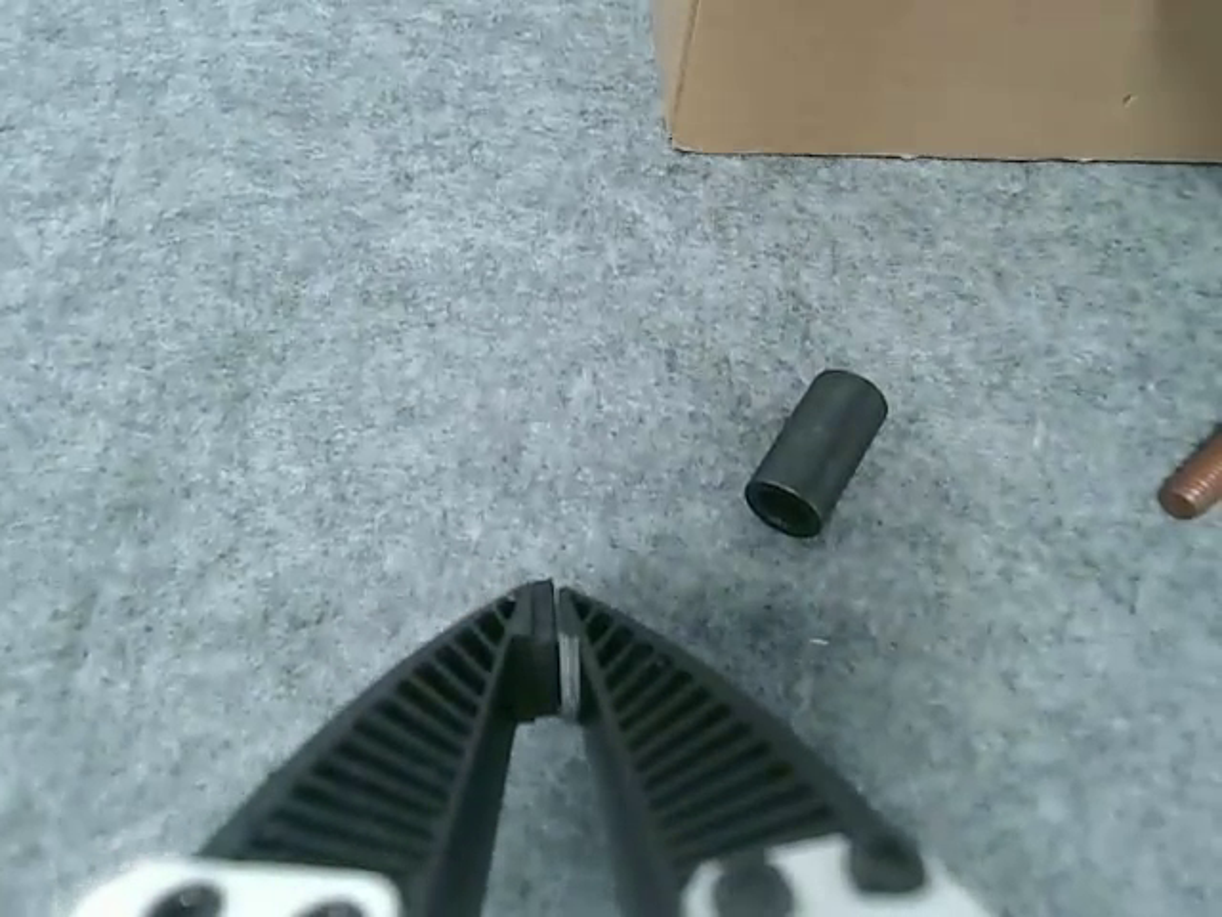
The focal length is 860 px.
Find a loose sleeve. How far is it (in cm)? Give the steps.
Location: (820, 453)
Edges: (773, 528), (859, 377)
Size in the image = sqrt((859 - 773)**2 + (528 - 377)**2) = 174 px
Actual size ~ 3.8 cm
Depth = focal length * actual size / size in the image = 860 * 3.8 / 174 = 18.8 cm
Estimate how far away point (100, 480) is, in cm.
18.1
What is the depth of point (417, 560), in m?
0.178
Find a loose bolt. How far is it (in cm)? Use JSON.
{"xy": [1194, 476], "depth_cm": 19.3}
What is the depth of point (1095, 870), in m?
0.162
